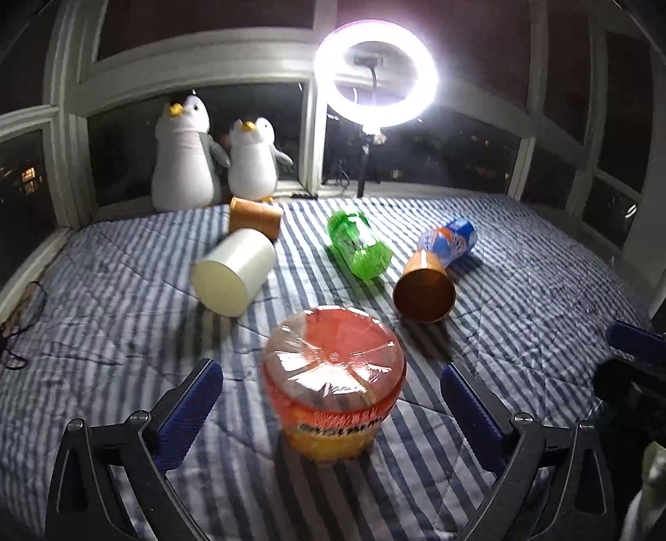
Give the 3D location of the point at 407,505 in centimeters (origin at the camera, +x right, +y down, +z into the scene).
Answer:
(5.6, 17.4, 13.4)

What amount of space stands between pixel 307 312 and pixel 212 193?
0.514 meters

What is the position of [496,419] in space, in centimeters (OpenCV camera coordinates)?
(5.4, 4.8, 6.5)

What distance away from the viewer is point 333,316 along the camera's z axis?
0.168 meters

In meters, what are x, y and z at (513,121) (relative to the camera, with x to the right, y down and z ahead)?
(0.688, -0.581, 0.723)

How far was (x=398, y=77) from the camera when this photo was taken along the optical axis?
1.773 ft

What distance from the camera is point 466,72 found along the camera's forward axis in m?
0.605

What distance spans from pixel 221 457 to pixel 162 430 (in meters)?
0.138

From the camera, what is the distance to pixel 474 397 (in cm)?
8.0

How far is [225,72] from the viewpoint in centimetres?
45.9

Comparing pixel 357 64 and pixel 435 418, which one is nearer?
pixel 435 418

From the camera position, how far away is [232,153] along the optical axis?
1.797 feet

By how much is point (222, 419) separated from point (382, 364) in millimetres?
147

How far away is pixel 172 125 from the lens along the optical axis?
434 millimetres

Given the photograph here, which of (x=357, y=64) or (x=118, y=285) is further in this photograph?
(x=357, y=64)

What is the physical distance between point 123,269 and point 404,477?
468 mm

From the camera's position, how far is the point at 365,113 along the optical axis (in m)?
0.542

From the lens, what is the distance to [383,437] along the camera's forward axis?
18.4 centimetres

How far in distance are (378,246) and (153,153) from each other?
0.653 metres

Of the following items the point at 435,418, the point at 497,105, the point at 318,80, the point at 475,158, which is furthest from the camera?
the point at 475,158

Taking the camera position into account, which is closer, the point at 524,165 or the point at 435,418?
the point at 435,418

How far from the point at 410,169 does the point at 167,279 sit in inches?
30.14

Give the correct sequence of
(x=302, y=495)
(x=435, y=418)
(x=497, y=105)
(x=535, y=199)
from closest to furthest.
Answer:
(x=302, y=495) < (x=435, y=418) < (x=497, y=105) < (x=535, y=199)
